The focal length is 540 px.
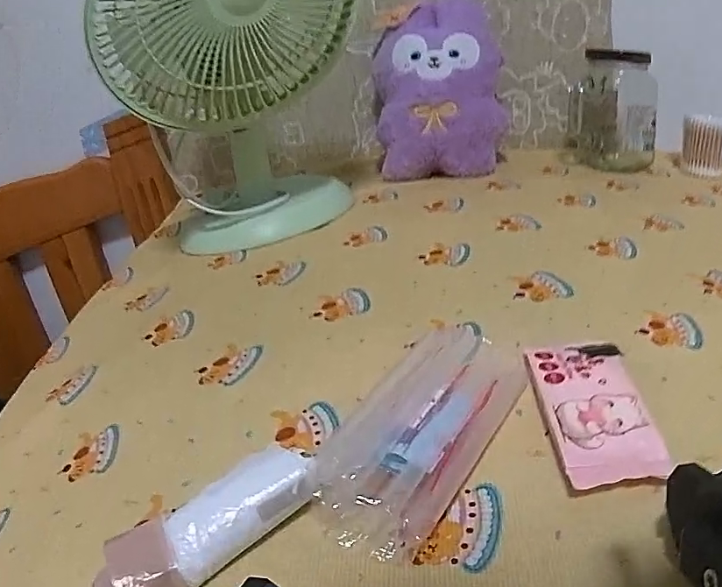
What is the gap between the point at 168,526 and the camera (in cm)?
16.6

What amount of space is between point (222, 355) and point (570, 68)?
55.0 cm

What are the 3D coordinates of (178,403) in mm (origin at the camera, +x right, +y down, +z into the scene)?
(-96, 51, 265)

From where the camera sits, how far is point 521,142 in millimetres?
651

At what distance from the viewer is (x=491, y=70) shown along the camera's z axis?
1.774ft

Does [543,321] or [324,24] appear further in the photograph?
[324,24]

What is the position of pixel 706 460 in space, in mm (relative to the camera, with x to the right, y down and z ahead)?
(129, 58, 165)

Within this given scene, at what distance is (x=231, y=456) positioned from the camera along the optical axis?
220 mm

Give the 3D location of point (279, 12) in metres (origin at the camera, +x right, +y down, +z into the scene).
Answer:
(-0.070, -0.214, 0.367)

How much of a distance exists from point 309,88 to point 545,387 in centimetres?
33.3

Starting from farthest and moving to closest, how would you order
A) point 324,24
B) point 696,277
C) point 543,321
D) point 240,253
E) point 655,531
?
point 240,253, point 324,24, point 696,277, point 543,321, point 655,531

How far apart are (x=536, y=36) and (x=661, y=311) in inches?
18.40

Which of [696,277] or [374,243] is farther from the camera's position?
[374,243]

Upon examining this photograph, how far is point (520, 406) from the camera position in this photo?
0.702 feet

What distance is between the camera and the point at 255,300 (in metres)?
0.357

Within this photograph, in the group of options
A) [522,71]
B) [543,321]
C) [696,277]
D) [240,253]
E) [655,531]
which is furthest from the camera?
[522,71]

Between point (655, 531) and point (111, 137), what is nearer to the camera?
point (655, 531)

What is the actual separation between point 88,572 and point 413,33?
0.564 meters

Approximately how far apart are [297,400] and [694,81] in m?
0.665

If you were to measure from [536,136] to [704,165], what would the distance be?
0.210 m

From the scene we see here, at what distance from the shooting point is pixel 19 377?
792 mm

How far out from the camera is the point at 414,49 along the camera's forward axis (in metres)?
0.544

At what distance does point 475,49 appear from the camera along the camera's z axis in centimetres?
53.5
